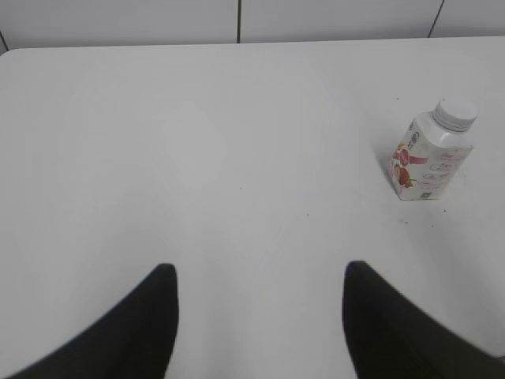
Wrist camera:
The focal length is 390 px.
how far is the hand from the cap @ (455,114) at the finger tips
Measure in m. Use a full sentence.
The cap @ (455,114) sits 0.327 m from the gripper's fingertips.
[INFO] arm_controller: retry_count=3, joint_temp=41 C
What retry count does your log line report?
The log line reports a retry count of 3.
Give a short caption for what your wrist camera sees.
Small bottle on a white table
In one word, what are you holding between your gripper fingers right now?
Nothing
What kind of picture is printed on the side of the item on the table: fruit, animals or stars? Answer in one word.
Fruit
